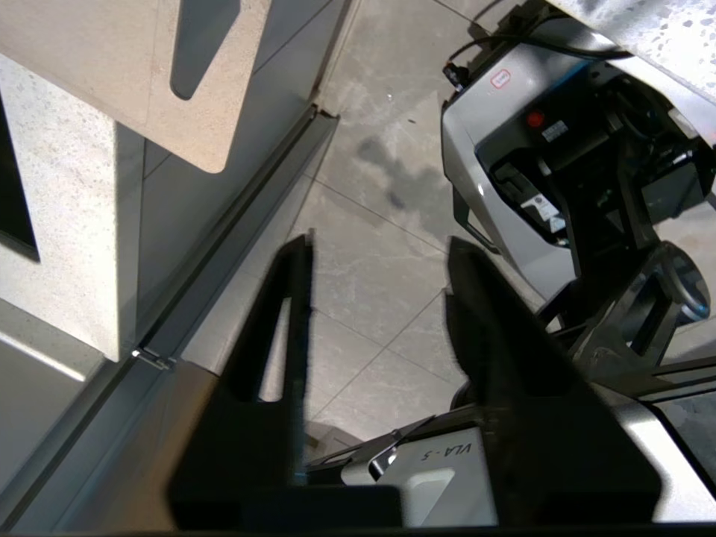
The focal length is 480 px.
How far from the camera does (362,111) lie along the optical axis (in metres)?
1.214

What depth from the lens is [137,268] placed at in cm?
55.3

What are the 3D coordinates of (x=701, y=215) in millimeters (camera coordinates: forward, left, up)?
(1083, -765, 117)

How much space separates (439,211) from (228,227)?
2.121ft

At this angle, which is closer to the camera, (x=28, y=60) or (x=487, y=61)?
(x=28, y=60)

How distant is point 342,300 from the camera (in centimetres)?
176.4

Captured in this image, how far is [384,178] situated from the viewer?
132.8 centimetres

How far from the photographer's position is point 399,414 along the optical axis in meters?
2.173

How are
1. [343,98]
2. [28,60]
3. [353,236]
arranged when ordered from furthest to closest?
[353,236], [343,98], [28,60]

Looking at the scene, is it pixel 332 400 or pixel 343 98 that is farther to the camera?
pixel 332 400

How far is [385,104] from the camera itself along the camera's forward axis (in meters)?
1.177

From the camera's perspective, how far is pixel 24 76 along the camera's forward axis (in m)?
0.333

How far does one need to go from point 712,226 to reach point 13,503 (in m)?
1.394

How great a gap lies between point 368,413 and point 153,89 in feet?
7.059

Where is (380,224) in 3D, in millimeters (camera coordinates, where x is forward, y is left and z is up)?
(1446, -63, 132)

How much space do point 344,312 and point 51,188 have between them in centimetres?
143.3

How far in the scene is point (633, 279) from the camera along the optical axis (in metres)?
0.601

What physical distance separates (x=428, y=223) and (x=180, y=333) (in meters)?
0.812

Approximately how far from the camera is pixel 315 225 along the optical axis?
1.542m

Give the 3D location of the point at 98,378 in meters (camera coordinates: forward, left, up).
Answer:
(0.670, 0.381, -0.161)

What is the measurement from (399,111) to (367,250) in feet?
1.620

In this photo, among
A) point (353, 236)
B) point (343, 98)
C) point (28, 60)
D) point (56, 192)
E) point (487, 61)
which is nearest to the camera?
point (28, 60)

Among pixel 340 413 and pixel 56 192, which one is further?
pixel 340 413
